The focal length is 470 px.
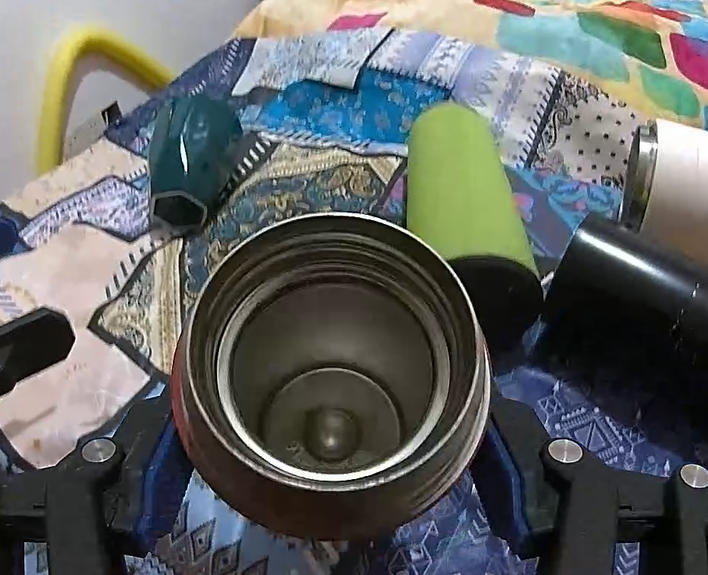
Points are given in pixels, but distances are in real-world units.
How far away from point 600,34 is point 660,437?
57.4 centimetres

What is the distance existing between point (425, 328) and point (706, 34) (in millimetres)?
852

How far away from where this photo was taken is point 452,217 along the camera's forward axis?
213 millimetres

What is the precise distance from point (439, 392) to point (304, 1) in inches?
32.04

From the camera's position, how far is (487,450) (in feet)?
0.282

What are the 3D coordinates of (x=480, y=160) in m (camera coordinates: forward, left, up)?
(0.251, -0.072, 0.070)

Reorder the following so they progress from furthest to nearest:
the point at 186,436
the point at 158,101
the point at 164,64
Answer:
the point at 164,64, the point at 158,101, the point at 186,436

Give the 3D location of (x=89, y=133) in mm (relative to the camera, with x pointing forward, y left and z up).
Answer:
(1189, 786, 446)

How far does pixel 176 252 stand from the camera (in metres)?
0.298

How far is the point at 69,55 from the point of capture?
0.993m

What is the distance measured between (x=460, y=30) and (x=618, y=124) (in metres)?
0.233

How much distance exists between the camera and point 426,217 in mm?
227

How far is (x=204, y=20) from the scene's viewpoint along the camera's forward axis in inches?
55.84

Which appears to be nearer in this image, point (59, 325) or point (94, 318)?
point (59, 325)

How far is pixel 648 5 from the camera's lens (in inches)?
24.03

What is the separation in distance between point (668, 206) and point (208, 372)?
0.243m

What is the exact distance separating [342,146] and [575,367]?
0.265 m

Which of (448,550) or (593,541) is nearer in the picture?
(593,541)

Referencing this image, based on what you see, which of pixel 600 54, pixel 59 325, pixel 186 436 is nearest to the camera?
pixel 186 436

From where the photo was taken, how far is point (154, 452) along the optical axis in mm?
79

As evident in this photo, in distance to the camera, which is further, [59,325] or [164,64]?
[164,64]

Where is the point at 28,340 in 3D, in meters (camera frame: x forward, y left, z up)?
(0.109, 0.091, -0.017)

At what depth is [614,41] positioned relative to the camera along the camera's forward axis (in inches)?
20.48
